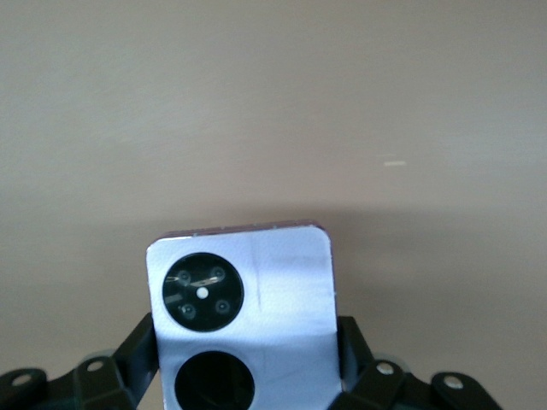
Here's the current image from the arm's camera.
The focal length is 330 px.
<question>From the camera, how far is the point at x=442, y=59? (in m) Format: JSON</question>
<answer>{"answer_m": 0.223}</answer>
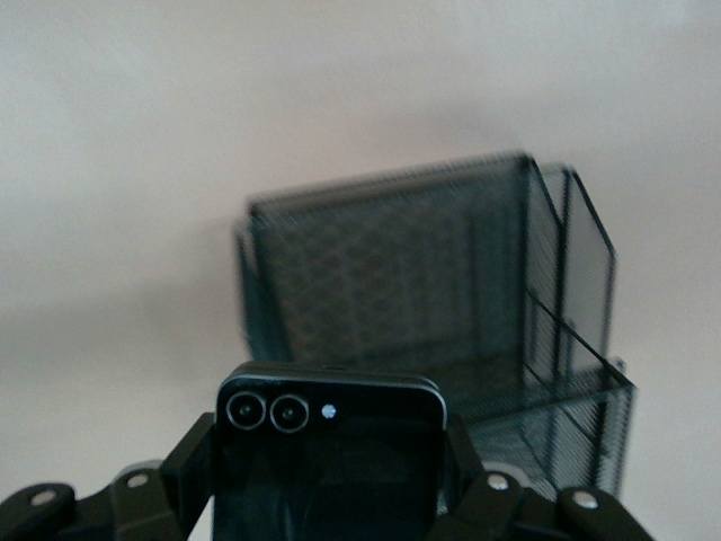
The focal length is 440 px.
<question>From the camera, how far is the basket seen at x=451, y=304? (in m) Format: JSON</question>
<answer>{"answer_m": 0.421}</answer>
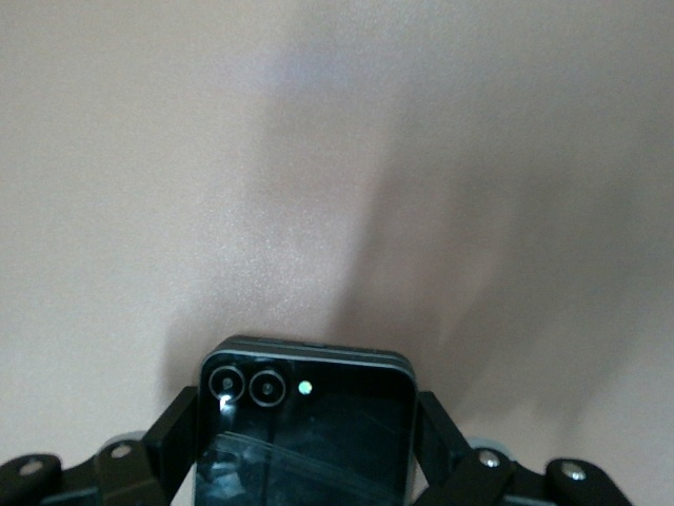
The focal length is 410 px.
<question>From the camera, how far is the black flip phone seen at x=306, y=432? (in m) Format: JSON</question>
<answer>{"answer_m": 0.134}</answer>
